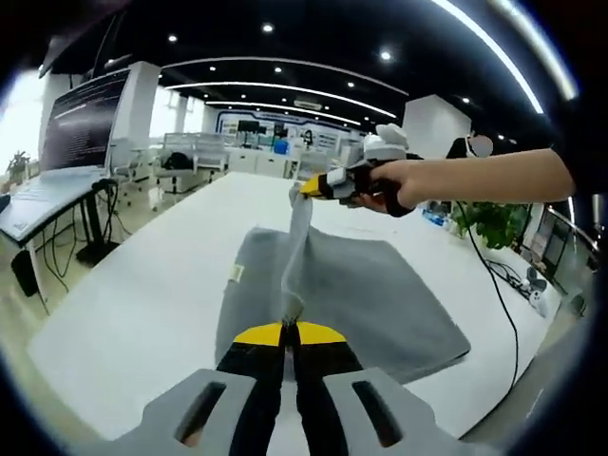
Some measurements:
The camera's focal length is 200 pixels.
From the camera, how far is the grey towel at pixel (370,294)? [feet] A rough figure will do. Just the number.
1
How far is the point at (381,95) from me, looking through this camera? [feet] A rough figure will do. Just the number.
12
Now find how far the white table at pixel (133,294) is from the point at (142,170). [feet] A rough figure will do. Just the number.
12
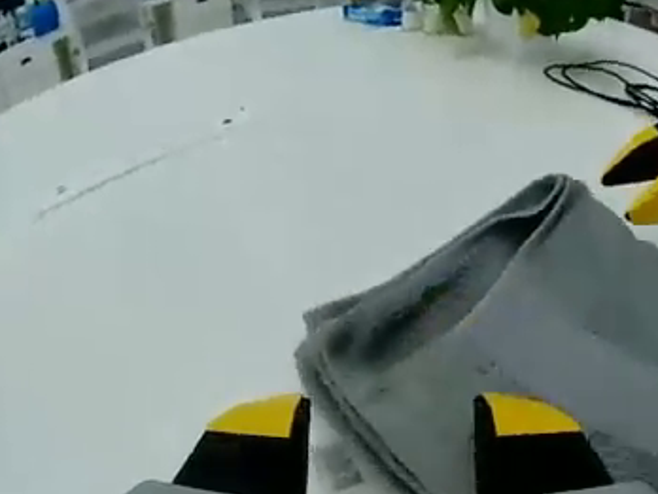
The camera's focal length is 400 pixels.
From the camera, how far is the white table at pixel (99,267)? [feet] A rough figure will do. Just the number.
1
How far is the point at (186,78) from me, looking through this camera? [feet] A rough figure will do. Just the number.
2
Now find how far the point at (186,78) is from the point at (641,229). [feet] A rough figure will do. Just the number.
2
